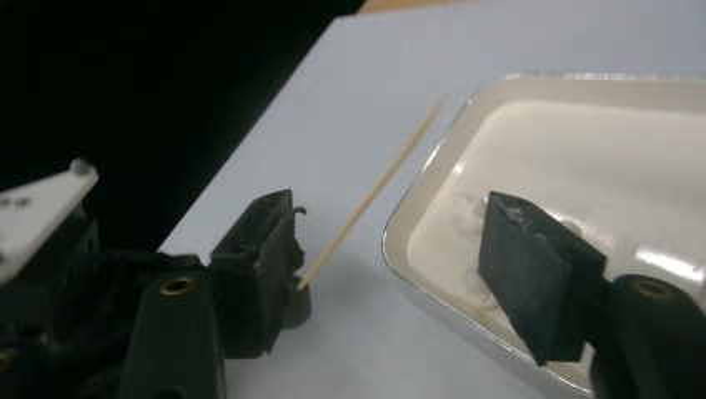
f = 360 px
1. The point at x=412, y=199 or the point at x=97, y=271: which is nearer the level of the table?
the point at x=412, y=199
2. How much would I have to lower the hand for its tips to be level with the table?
108 millimeters
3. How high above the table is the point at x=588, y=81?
18 millimeters
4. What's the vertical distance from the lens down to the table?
189 millimeters
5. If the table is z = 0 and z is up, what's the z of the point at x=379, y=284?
0 millimeters
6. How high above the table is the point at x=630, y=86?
16 millimeters
